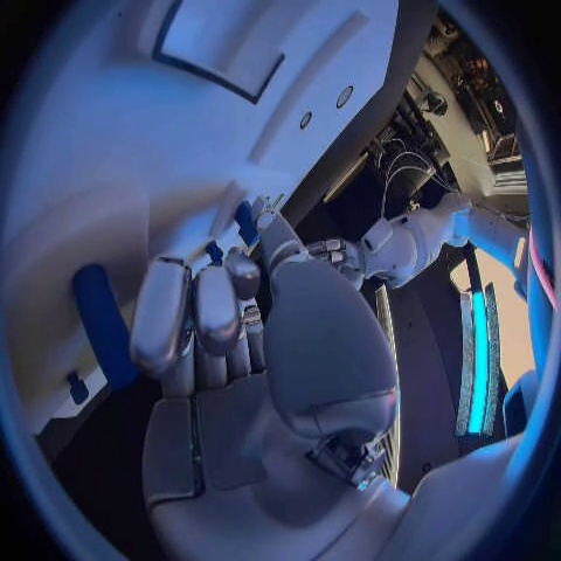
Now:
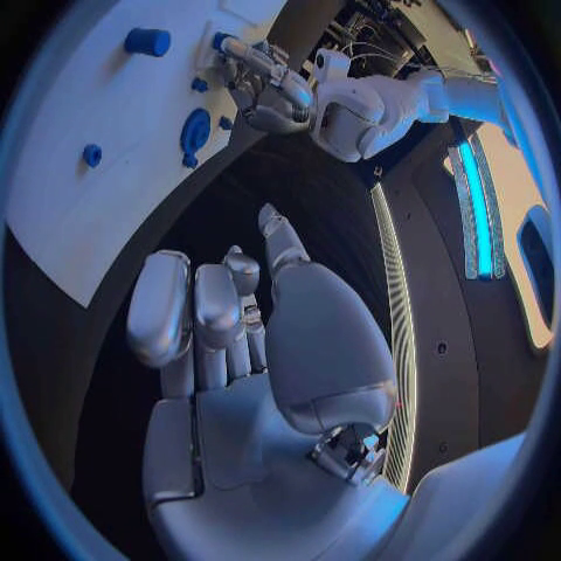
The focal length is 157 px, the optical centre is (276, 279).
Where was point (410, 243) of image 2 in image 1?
[408, 356]
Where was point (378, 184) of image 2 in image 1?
[383, 285]
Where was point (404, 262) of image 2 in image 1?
[399, 374]
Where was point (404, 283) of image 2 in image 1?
[396, 397]
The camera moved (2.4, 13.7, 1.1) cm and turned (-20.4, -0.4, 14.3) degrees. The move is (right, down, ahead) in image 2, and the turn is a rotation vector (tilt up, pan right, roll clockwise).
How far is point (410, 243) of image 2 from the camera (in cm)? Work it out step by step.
Match in image 1: (408, 356)
Lens distortion: too large to triangulate
Estimated depth ≈ 132.6 cm
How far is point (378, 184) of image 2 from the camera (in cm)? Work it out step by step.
Match in image 1: (383, 285)
Lens distortion: too large to triangulate
Estimated depth ≈ 226.3 cm
